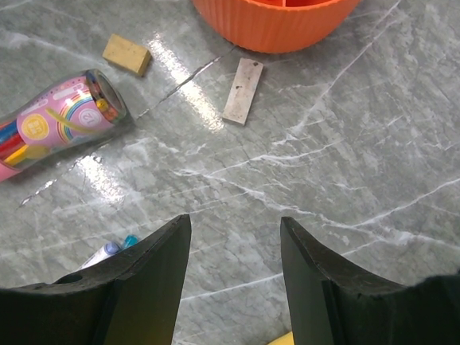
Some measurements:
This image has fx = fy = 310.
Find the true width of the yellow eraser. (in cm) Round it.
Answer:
2 cm
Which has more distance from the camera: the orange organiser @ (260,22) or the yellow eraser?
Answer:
the yellow eraser
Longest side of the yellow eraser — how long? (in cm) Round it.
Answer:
4 cm
